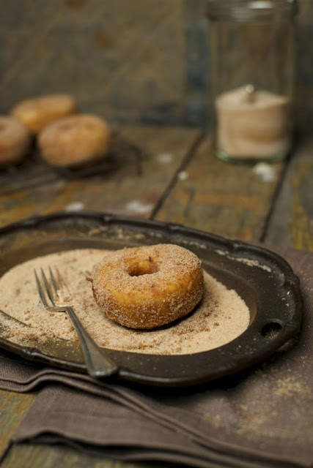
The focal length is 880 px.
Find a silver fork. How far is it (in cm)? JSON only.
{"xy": [85, 338], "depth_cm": 61.3}
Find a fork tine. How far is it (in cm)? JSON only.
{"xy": [48, 287], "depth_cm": 69.4}
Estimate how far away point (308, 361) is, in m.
0.616
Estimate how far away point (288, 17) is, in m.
1.033
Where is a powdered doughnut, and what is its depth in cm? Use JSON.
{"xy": [147, 285], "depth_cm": 64.0}
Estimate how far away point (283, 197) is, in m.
0.959
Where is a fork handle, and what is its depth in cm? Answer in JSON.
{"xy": [91, 350], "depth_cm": 60.2}
